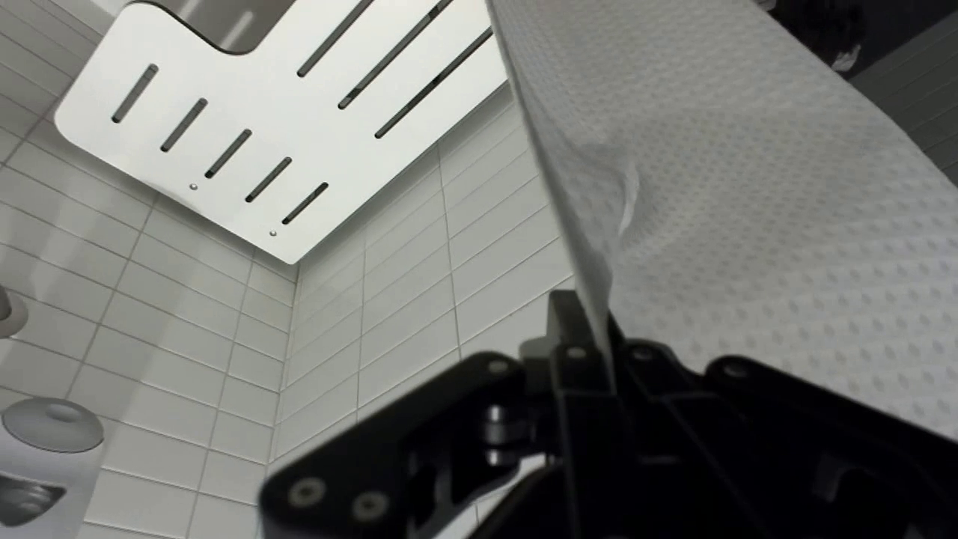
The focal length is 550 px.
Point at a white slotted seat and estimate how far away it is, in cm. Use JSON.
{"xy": [225, 128], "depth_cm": 104.8}
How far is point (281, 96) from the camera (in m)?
1.014
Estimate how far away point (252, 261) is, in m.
1.277
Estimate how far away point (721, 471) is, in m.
0.083
